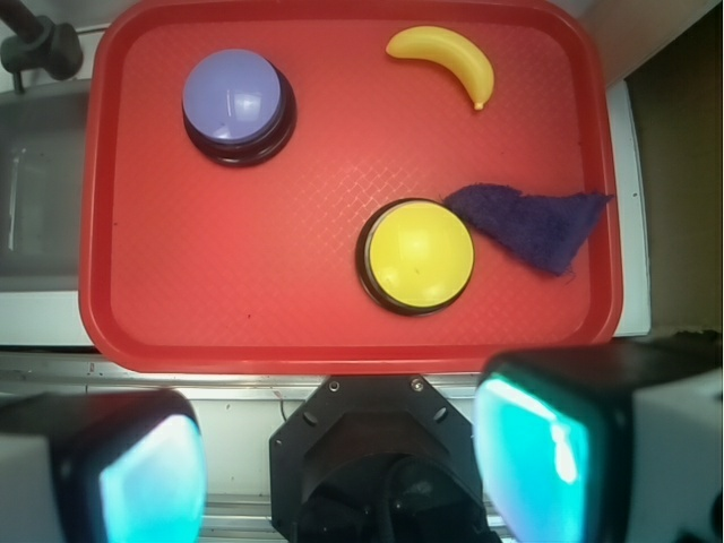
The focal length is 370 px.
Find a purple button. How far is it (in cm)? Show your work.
Location: (232, 91)
Edge pixels: (183, 97), (279, 97)
Span in the image = 279 - 183 = 96 px
Physical span ≈ 6.9 cm
Distance from the camera = focal length × physical span / span in the image = 370 × 6.9 / 96 = 26.6 cm
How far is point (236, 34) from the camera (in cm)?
29.1
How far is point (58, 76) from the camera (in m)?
0.292
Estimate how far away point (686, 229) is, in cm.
26.1
